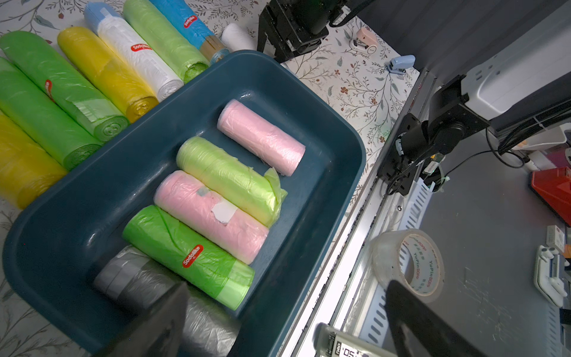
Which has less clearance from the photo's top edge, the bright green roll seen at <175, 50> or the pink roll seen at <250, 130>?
the bright green roll
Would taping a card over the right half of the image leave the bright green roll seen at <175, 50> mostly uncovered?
yes
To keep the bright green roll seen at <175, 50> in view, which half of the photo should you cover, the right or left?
right
